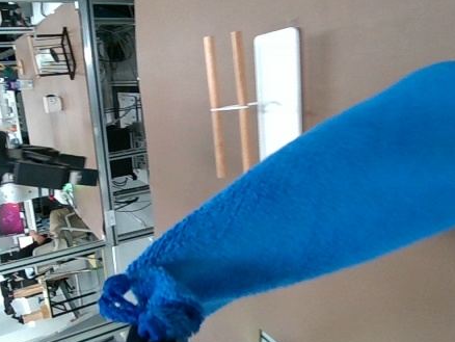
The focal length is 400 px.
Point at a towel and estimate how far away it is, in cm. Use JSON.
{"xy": [328, 222], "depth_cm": 16.8}
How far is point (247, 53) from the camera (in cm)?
79.6
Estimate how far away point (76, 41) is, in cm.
188.1
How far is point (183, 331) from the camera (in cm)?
13.7
